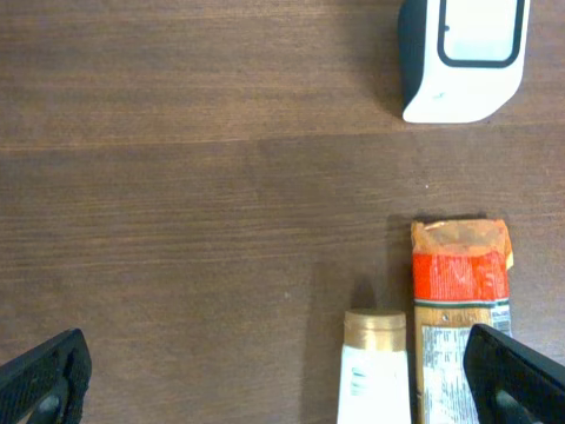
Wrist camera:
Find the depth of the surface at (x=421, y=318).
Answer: Its depth is about 0.325 metres.
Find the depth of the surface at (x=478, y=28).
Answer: Its depth is about 0.308 metres.
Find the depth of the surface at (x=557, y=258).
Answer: Its depth is about 0.370 metres.
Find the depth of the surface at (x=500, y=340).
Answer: Its depth is about 0.081 metres.
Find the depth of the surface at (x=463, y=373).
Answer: Its depth is about 0.309 metres.
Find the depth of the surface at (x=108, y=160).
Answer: Its depth is about 0.326 metres.
